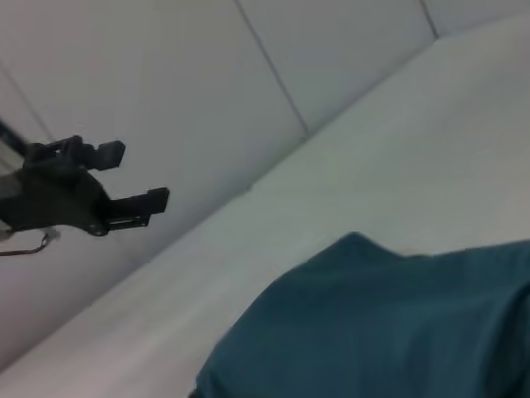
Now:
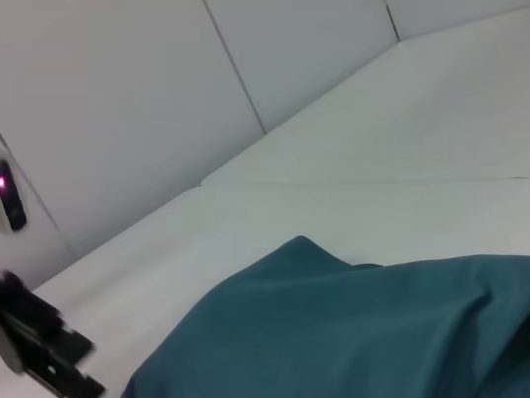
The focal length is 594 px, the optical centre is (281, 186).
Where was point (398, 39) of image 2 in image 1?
[436, 36]
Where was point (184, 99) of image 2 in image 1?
[230, 108]
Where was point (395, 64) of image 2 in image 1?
[434, 61]
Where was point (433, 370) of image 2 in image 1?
[488, 346]
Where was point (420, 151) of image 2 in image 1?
[464, 145]
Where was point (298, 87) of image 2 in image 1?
[339, 89]
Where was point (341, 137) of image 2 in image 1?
[385, 136]
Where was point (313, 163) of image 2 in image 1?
[358, 162]
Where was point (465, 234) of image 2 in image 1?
[513, 222]
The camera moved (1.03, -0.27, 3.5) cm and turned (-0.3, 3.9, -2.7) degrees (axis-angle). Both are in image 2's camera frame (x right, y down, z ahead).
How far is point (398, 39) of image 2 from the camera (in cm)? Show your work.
Match in image 1: (436, 36)
Lens distortion: small
Corrected for the turn = (436, 36) rotated by (0.3, -3.9, 2.7) degrees = (401, 41)
Parallax in x = 401 - 398 = 3 px, too small to triangulate
Depth ≈ 128.2 cm
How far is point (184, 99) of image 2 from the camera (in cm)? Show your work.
Match in image 1: (230, 108)
Lens distortion: small
Corrected for the turn = (230, 108) rotated by (0.3, -3.9, 2.7) degrees = (193, 101)
Parallax in x = 193 - 184 = 9 px, too small to triangulate
Depth ≈ 100.3 cm
